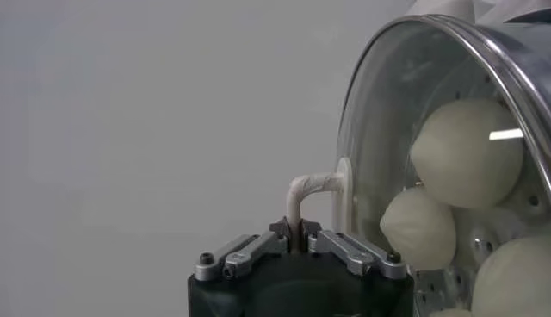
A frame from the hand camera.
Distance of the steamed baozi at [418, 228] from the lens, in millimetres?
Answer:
226
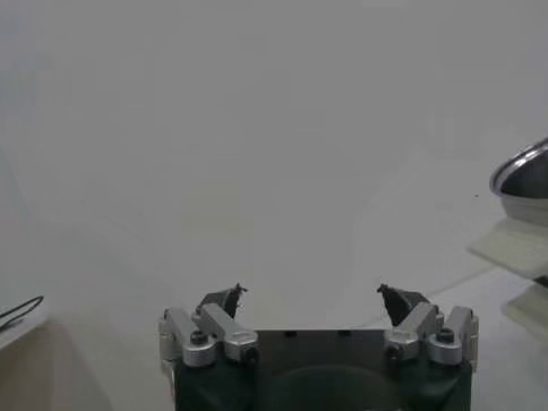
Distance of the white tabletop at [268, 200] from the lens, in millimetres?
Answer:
613
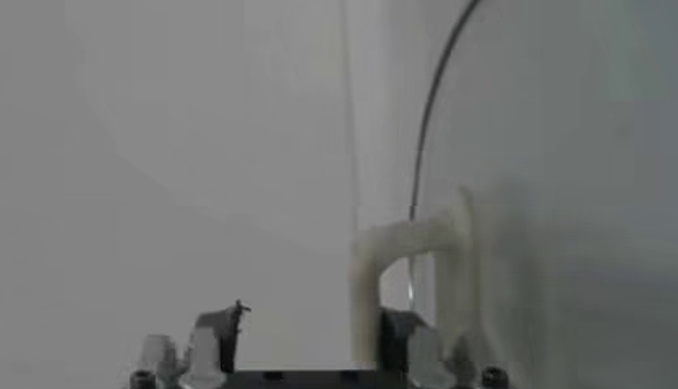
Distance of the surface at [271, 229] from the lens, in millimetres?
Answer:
531
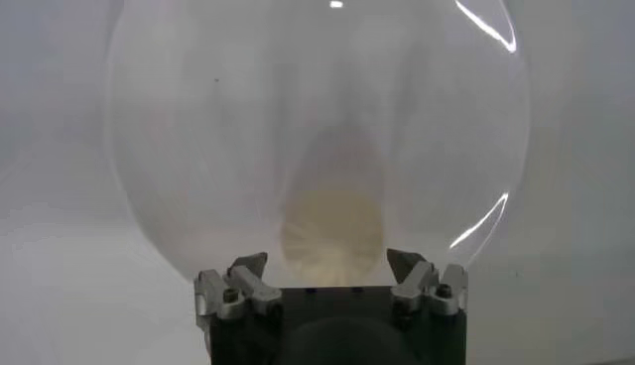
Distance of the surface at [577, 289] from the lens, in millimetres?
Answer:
318
